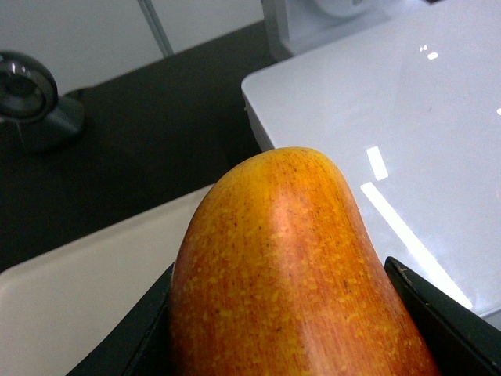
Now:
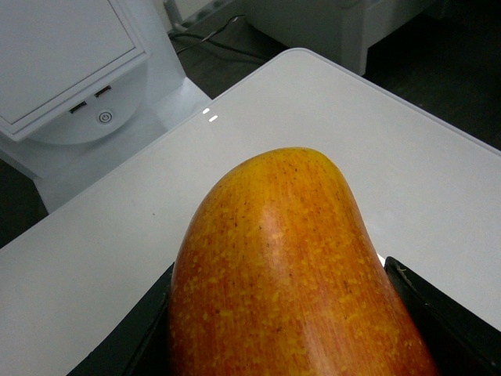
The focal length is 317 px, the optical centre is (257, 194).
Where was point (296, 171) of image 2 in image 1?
moved
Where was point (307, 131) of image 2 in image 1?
out of view
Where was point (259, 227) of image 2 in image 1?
moved
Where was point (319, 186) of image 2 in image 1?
moved
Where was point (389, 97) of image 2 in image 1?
out of view
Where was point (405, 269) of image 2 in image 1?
on the gripper
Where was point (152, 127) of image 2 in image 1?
[385, 19]
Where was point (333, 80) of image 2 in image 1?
out of view
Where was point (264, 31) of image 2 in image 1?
out of view
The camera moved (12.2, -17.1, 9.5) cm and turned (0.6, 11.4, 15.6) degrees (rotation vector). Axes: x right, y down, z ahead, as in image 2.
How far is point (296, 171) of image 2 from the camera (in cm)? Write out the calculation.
Match in image 1: it moved, so can't triangulate
Depth: about 8.1 cm
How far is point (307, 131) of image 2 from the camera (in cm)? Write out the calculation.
Match in image 1: out of view, so can't triangulate
Depth: about 24.4 cm
